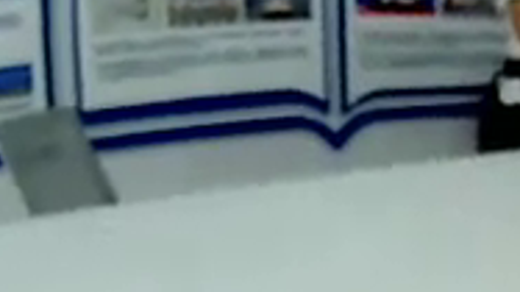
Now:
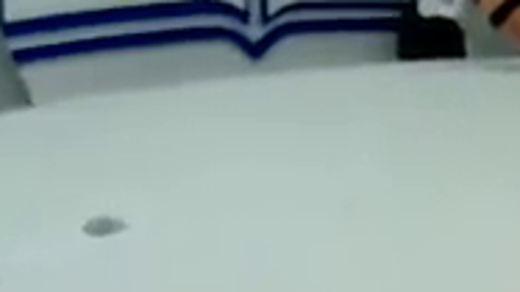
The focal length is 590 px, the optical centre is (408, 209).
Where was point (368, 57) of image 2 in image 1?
[452, 145]
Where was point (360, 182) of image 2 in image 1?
out of view
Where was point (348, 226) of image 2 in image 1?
out of view
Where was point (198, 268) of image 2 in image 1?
out of view
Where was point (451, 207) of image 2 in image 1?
out of view
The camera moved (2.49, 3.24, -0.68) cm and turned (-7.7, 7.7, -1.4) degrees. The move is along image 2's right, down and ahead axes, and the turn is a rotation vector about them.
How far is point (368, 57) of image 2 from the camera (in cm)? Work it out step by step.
In image 1: (452, 145)
Lens distortion: small
With the camera's turn undone = (452, 145) rotated by (7.7, -7.7, 1.4) degrees = (375, 63)
Parallax in x = 375 - 368 = 7 px, too small to triangulate
Estimated depth ~ 258.0 cm
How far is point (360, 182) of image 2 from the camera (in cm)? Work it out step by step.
In image 1: out of view, so can't triangulate
Estimated depth ~ 56.4 cm
